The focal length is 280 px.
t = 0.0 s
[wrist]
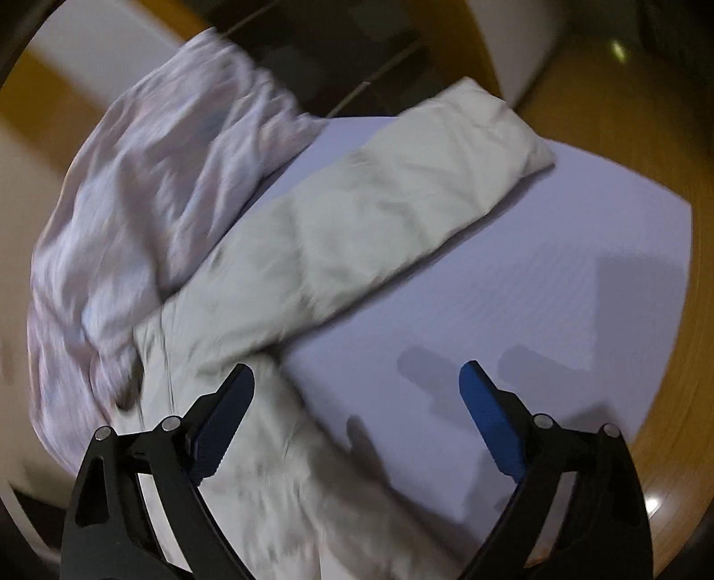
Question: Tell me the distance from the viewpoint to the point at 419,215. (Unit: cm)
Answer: 16.6 cm.

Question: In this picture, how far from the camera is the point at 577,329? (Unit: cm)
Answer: 10.2 cm.

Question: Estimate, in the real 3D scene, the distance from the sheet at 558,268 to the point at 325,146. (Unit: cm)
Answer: 33.0 cm.

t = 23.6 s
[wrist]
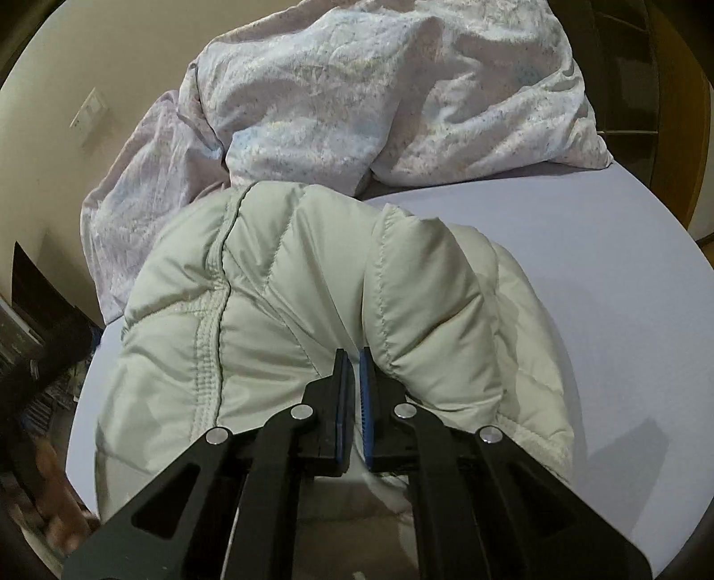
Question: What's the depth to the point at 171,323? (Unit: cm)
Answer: 11.7 cm.

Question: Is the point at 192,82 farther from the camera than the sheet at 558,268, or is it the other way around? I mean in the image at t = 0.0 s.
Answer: The point at 192,82.

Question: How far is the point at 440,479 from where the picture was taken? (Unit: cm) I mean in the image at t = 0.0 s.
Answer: 10.8 cm.

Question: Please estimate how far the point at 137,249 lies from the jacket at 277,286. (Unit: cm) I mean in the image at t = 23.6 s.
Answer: 50.7 cm.

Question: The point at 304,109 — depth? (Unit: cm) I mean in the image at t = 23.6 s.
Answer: 30.1 cm.

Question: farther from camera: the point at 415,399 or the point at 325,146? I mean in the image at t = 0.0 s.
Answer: The point at 325,146.

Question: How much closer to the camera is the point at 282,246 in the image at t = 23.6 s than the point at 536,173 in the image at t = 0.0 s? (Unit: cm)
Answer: 2.1 cm.

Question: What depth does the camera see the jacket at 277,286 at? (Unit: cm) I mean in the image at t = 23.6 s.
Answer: 12.2 cm.

